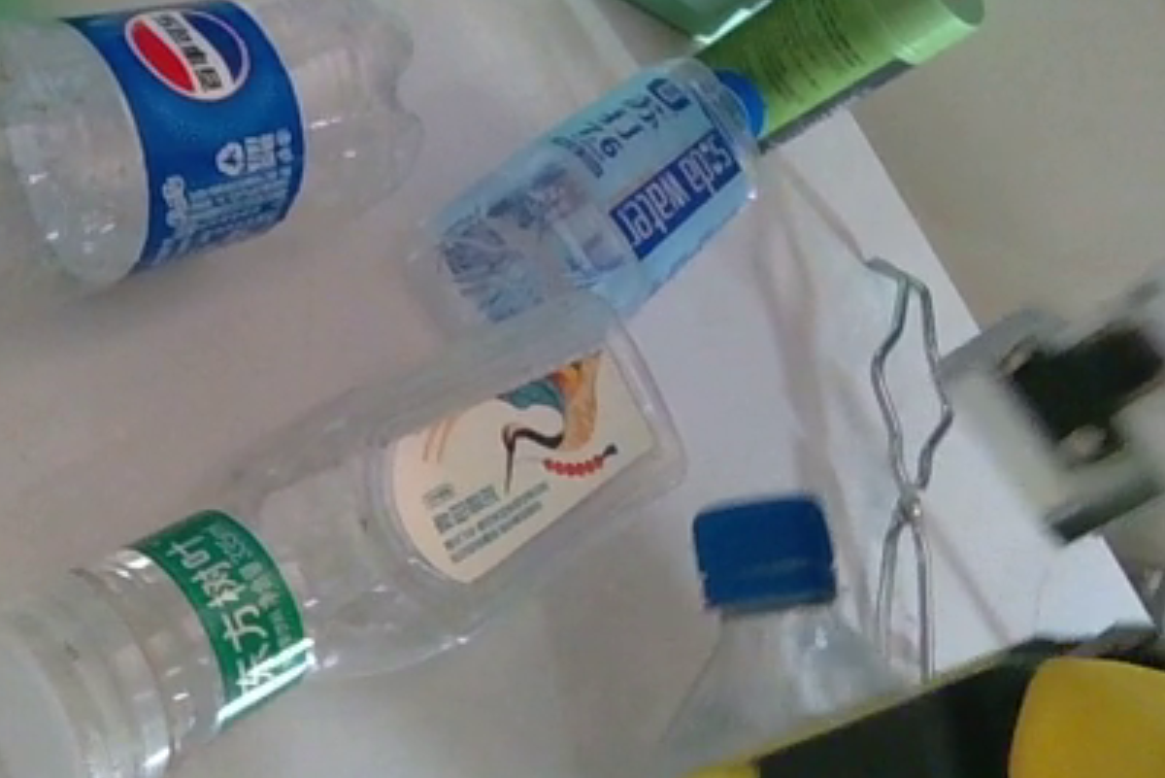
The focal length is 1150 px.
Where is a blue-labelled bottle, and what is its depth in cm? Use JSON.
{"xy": [7, 161], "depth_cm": 21.1}
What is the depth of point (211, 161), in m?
0.238
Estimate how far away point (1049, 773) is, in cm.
8.9
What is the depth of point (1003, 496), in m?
0.498
